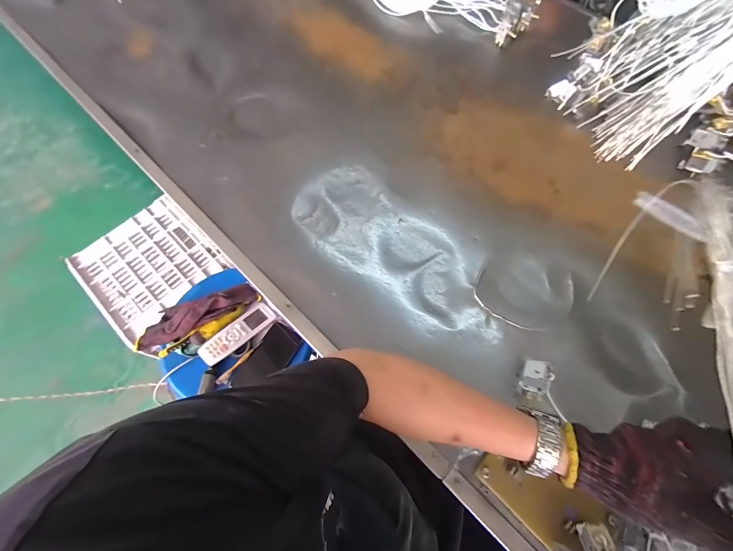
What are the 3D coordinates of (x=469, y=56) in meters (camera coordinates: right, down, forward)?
(0.276, -0.584, 0.874)

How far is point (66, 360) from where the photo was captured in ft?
4.461

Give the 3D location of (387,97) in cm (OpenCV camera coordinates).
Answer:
(4.9, -42.1, 77.2)

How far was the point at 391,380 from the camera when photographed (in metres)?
0.322

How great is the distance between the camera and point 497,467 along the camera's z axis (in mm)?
459

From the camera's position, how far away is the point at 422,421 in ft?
1.037

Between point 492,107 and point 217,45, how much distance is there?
34.25 inches

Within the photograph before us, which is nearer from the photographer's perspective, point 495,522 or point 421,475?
point 495,522

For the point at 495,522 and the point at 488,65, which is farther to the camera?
the point at 488,65

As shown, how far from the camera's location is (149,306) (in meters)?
0.824

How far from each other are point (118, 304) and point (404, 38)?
1.021m

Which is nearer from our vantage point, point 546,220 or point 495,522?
point 495,522

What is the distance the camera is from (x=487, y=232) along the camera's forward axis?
622 millimetres

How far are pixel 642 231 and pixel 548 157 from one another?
25.6 centimetres

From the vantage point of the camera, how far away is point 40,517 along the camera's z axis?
0.137 metres

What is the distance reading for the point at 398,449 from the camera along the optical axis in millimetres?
539

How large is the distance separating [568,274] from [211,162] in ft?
2.388

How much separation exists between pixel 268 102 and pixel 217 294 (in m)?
0.466

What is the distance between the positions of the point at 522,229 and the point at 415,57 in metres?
0.527

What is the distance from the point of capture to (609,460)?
264mm

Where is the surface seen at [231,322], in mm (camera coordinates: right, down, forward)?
(-287, 101, 696)

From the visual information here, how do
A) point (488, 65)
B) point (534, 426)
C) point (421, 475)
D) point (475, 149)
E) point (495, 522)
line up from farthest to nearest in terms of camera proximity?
point (488, 65)
point (475, 149)
point (421, 475)
point (495, 522)
point (534, 426)

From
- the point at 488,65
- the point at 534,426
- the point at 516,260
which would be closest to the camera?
the point at 534,426
